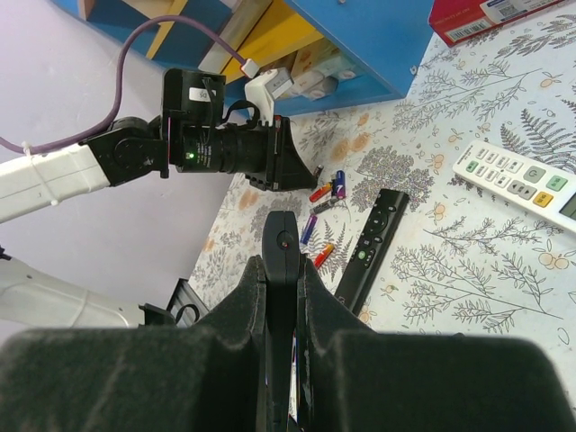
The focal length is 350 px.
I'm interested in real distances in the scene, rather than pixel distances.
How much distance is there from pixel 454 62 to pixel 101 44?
0.67m

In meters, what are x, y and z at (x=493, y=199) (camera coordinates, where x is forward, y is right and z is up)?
(0.304, 0.178, 0.018)

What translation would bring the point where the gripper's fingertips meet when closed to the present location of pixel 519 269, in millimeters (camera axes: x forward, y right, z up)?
(118, 178, -19)

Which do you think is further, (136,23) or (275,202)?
(136,23)

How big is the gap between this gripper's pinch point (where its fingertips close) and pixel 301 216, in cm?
39.0

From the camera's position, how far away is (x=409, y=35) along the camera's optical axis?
434 mm

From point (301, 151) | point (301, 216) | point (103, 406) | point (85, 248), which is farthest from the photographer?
point (85, 248)

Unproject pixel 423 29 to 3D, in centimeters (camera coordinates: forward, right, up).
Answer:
(44.3, 17.1, 24.1)

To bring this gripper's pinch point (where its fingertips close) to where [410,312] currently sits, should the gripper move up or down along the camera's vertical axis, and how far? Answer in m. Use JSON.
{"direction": "down", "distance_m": 0.067}

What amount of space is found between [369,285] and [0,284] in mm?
421

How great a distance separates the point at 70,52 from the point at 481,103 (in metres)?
0.73

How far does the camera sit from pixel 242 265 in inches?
24.96

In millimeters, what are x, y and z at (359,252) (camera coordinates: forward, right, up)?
(391, 79, -36)

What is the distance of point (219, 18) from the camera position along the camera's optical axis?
0.78m

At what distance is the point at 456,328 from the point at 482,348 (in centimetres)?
29.2

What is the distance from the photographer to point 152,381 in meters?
0.03

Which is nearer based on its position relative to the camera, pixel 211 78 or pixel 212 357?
pixel 212 357

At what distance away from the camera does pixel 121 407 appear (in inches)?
1.20

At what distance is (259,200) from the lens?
67.9cm

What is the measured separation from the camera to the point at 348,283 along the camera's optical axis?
38.9cm

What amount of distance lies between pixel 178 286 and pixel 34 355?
2.851 feet

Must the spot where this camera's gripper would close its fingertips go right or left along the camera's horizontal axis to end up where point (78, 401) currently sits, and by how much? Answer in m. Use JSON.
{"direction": "left", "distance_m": 0.017}

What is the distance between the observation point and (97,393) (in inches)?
1.22

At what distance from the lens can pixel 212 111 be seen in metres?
0.40

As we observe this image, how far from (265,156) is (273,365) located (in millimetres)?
367

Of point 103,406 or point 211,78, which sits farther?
point 211,78

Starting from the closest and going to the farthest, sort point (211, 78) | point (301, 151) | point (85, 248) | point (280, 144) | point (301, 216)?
point (211, 78) < point (280, 144) < point (301, 216) < point (301, 151) < point (85, 248)
